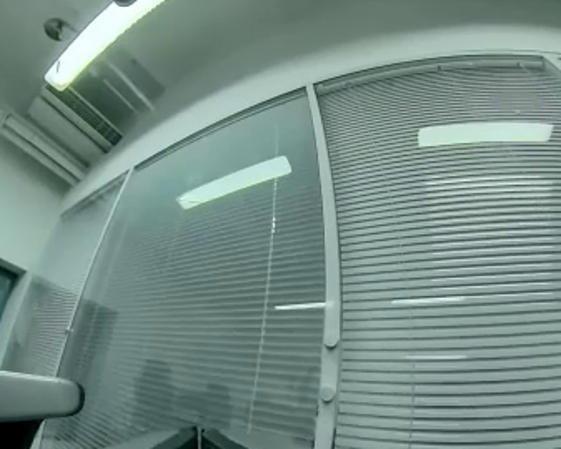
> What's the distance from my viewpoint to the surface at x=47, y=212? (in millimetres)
1939 mm
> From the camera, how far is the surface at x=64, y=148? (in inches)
84.6 in
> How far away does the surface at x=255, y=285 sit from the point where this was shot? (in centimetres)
68.7 cm
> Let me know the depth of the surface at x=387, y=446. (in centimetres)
36.0 cm
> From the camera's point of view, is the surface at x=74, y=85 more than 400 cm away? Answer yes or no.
no
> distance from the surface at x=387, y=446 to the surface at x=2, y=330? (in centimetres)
286.1 cm
